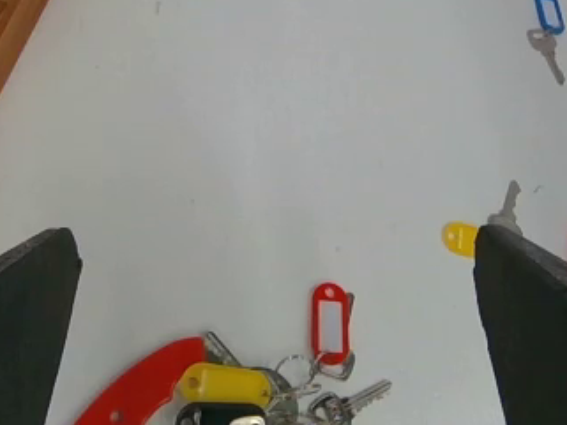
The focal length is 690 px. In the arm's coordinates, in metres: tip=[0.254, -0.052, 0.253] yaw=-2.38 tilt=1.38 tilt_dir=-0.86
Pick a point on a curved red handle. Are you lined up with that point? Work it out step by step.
Curved red handle: at (113, 422)
Going straight down, the gripper lands at: (149, 398)
Offset right in the image ≈ -0.017 m
Offset up in the image ≈ -0.012 m
Image right, in the arm's axes = (cos(yaw), sin(yaw)) = (cos(-2.38), sin(-2.38)) = (-0.724, -0.690)
Image up, in the arm's axes = (-sin(yaw), cos(yaw)) = (0.690, -0.724)
Move = offset right × image right + offset up × image up = -0.017 × (-0.724, -0.690) + (-0.012) × (0.690, -0.724) = (0.004, 0.020) m
Goal = tip + move = (0.254, -0.052) + (0.004, 0.020) = (0.258, -0.032) m
Length of the move = √(0.004² + 0.020²) = 0.02040 m
Lined up (within 0.02 m)? 0.02040 ≥ 0.02, so no
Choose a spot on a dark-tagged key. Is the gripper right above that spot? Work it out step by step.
Dark-tagged key: at (204, 422)
Going straight down, the gripper lands at: (149, 398)
Offset right in the image ≈ 0.029 m
Offset up in the image ≈ -0.011 m
Image right, in the arm's axes = (cos(yaw), sin(yaw)) = (cos(-2.38), sin(-2.38)) = (-0.724, -0.690)
Image up, in the arm's axes = (-sin(yaw), cos(yaw)) = (0.690, -0.724)
Move = offset right × image right + offset up × image up = 0.029 × (-0.724, -0.690) + (-0.011) × (0.690, -0.724) = (-0.029, -0.012) m
Goal = tip + move = (0.254, -0.052) + (-0.029, -0.012) = (0.225, -0.064) m
Length of the move = √((-0.029)² + (-0.012)²) = 0.031 m
Lined up (within 0.02 m)? 0.031 ≥ 0.02, so no
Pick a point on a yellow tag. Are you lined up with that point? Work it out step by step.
Yellow tag: at (207, 383)
Going straight down, the gripper lands at: (149, 398)
Offset right in the image ≈ 0.030 m
Offset up in the image ≈ 0.008 m
Image right, in the arm's axes = (cos(yaw), sin(yaw)) = (cos(-2.38), sin(-2.38)) = (-0.724, -0.690)
Image up, in the arm's axes = (-sin(yaw), cos(yaw)) = (0.690, -0.724)
Move = offset right × image right + offset up × image up = 0.030 × (-0.724, -0.690) + 0.008 × (0.690, -0.724) = (-0.016, -0.026) m
Goal = tip + move = (0.254, -0.052) + (-0.016, -0.026) = (0.238, -0.078) m
Length of the move = √((-0.016)² + (-0.026)²) = 0.031 m
Lined up (within 0.02 m)? 0.031 ≥ 0.02, so no
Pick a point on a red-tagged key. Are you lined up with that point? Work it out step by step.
Red-tagged key: at (332, 304)
Going straight down, the gripper lands at: (149, 398)
Offset right in the image ≈ 0.104 m
Offset up in the image ≈ 0.058 m
Image right, in the arm's axes = (cos(yaw), sin(yaw)) = (cos(-2.38), sin(-2.38)) = (-0.724, -0.690)
Image up, in the arm's axes = (-sin(yaw), cos(yaw)) = (0.690, -0.724)
Move = offset right × image right + offset up × image up = 0.104 × (-0.724, -0.690) + 0.058 × (0.690, -0.724) = (-0.035, -0.114) m
Goal = tip + move = (0.254, -0.052) + (-0.035, -0.114) = (0.219, -0.166) m
Length of the move = √((-0.035)² + (-0.114)²) = 0.119 m
Lined up (within 0.02 m)? 0.119 ≥ 0.02, so no
